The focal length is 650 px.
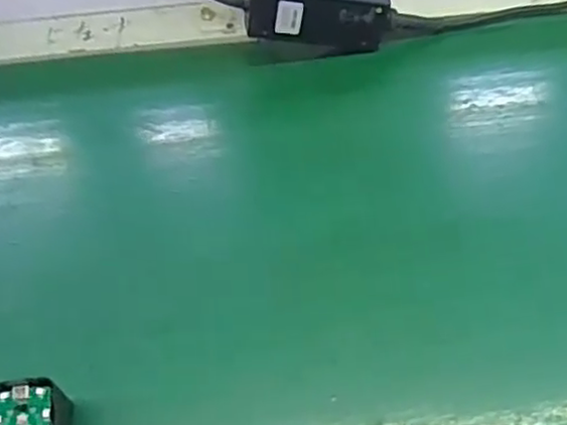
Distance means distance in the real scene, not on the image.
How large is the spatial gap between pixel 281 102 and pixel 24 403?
0.340 metres

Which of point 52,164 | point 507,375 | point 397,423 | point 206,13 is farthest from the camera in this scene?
point 206,13

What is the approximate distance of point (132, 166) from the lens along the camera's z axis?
0.565m

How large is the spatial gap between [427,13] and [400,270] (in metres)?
0.230

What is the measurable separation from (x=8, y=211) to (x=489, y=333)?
0.395 meters

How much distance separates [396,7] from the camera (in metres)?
0.568

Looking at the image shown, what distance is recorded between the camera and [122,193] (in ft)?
1.815

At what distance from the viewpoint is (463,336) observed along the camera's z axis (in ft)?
1.701

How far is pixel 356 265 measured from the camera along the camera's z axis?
53.6 cm

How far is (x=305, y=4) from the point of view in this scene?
0.548 m

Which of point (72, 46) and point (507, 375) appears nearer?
point (507, 375)

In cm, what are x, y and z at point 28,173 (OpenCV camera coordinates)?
(-19.6, -2.8, 56.9)

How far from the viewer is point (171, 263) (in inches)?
19.63

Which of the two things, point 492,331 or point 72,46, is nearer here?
point 492,331

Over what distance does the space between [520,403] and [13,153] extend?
462mm

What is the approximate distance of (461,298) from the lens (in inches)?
20.82

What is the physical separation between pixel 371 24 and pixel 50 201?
0.295m

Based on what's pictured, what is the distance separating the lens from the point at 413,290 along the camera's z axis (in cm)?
52.9

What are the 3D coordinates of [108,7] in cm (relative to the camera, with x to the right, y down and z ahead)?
(-15.8, -19.1, 67.3)

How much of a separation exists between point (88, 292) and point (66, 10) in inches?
12.36

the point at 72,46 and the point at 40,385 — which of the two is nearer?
the point at 40,385

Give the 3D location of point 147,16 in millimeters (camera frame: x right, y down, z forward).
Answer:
(-119, -179, 650)

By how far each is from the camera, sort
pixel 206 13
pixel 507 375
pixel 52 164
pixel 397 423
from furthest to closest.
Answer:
pixel 206 13
pixel 52 164
pixel 507 375
pixel 397 423
